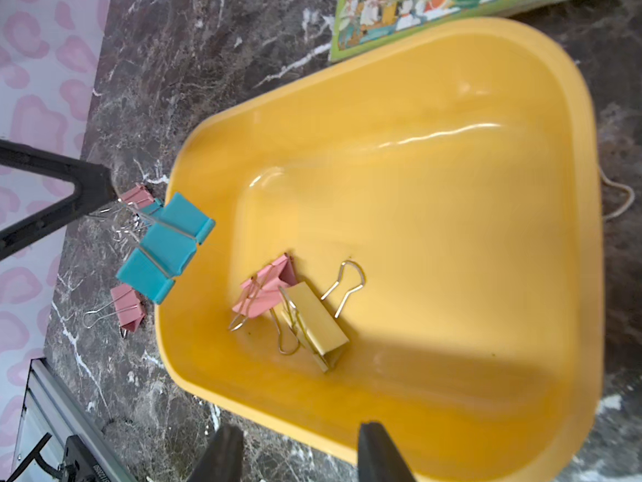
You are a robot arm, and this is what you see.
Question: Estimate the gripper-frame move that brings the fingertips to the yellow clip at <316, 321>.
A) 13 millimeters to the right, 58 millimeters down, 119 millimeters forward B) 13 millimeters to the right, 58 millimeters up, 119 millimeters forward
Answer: A) 13 millimeters to the right, 58 millimeters down, 119 millimeters forward

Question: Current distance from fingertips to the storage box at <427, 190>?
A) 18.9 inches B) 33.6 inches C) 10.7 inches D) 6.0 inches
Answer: D) 6.0 inches

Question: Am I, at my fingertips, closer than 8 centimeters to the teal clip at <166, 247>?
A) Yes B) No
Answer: B) No

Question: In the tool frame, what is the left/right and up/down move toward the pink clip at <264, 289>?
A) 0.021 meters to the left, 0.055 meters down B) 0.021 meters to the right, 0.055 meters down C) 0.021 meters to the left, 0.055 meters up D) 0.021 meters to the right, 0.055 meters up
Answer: A) 0.021 meters to the left, 0.055 meters down

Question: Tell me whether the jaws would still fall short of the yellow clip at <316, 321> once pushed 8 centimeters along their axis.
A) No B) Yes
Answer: B) Yes

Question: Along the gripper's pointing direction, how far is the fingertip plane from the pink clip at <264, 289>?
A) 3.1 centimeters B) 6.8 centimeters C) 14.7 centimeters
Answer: C) 14.7 centimeters

